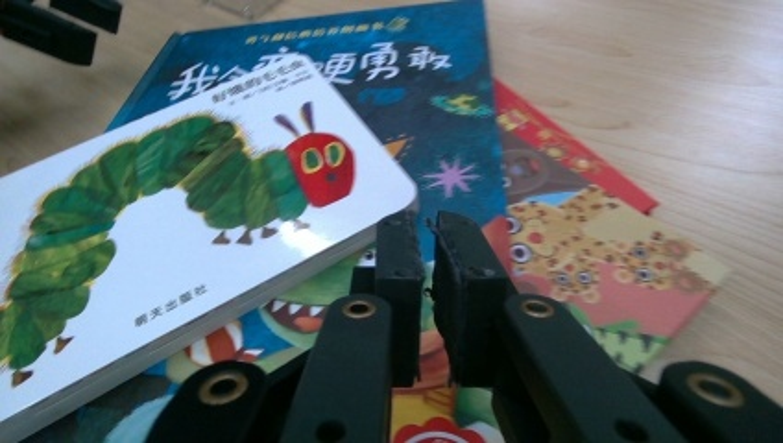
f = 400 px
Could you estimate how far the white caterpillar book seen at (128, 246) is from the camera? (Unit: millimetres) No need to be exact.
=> The range from the camera to the white caterpillar book seen at (128, 246) is 161 millimetres.
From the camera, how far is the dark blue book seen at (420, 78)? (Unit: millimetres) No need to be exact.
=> The dark blue book seen at (420, 78) lies at roughly 210 millimetres from the camera.
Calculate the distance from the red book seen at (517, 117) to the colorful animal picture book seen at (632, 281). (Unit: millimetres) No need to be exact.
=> distance from the red book seen at (517, 117) to the colorful animal picture book seen at (632, 281) is roughly 103 millimetres
